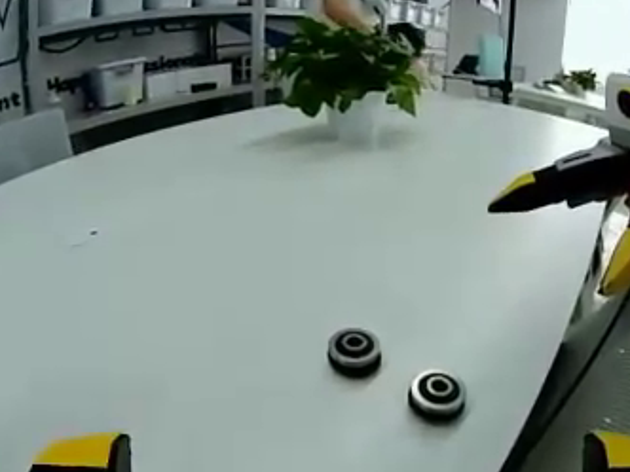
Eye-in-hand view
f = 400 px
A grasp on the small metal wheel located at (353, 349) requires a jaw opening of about 41 millimeters.
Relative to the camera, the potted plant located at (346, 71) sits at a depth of 846 millimeters.
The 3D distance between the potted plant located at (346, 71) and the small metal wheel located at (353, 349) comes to 728 millimeters.
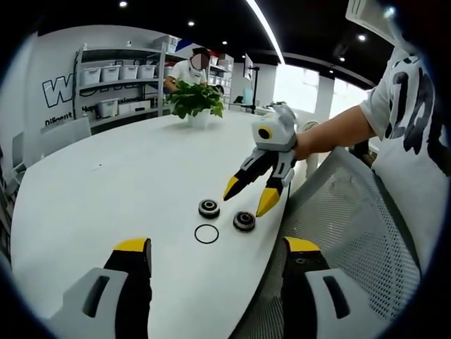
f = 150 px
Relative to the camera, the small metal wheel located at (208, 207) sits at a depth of 285 millimeters.
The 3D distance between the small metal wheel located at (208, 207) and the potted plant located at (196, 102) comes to 729 millimeters.
